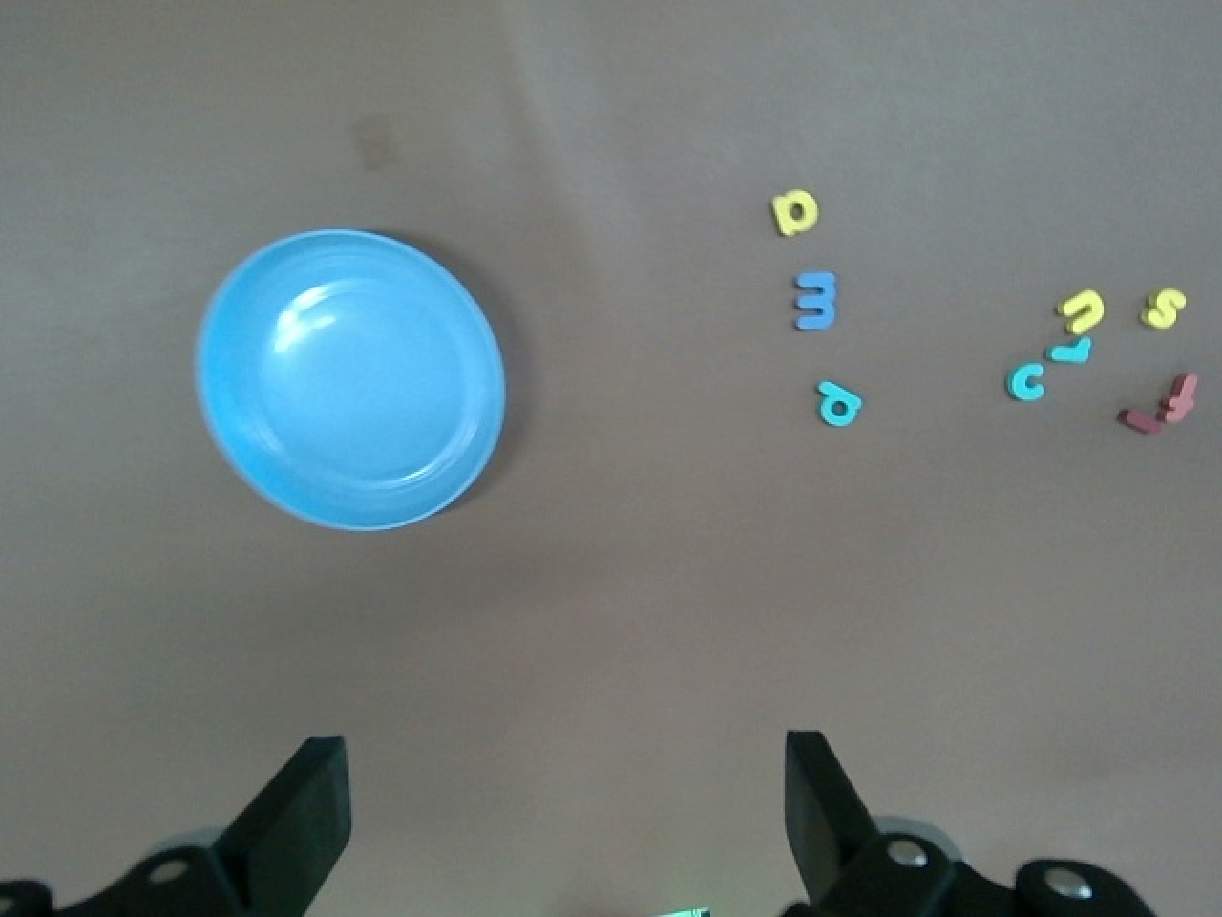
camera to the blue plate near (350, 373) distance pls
Somewhere near 50 cm.
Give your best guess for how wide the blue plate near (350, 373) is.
20 cm wide.
